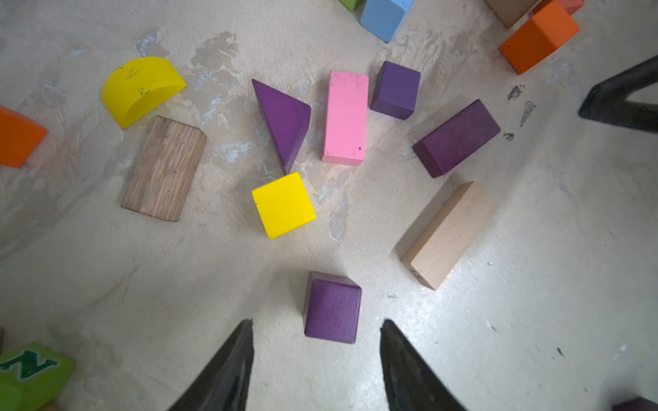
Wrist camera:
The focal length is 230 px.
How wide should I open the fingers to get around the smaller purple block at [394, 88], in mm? I'd say 31 mm.
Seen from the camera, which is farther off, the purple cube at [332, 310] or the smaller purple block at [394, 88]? That's the smaller purple block.
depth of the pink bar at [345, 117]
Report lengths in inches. About 6.3 in.
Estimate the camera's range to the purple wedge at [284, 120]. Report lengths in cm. The camera is 14.1 cm from the purple wedge at [284, 120].
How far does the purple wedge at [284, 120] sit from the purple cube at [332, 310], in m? About 0.108 m, straight-line.
